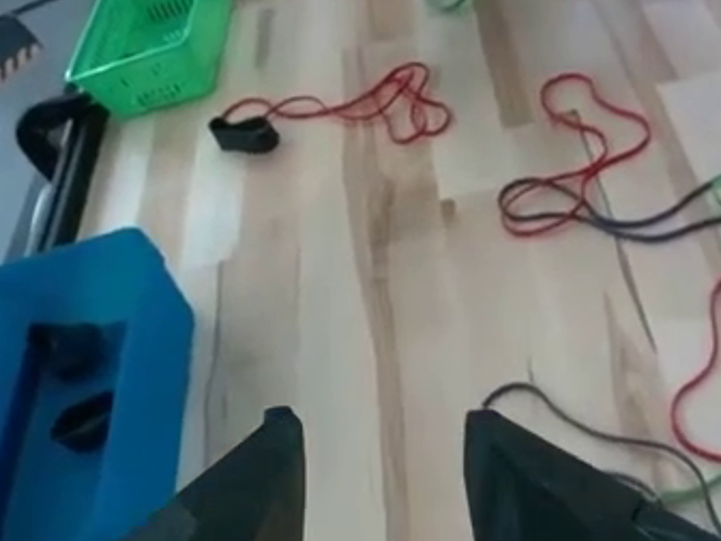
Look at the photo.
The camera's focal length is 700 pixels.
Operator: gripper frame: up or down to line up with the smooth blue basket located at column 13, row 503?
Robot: down
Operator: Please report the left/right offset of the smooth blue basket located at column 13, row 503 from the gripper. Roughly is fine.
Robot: 19 cm to the left
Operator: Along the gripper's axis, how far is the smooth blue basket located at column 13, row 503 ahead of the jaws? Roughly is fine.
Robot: roughly 24 cm
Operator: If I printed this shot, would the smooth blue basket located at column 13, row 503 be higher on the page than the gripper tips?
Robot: no
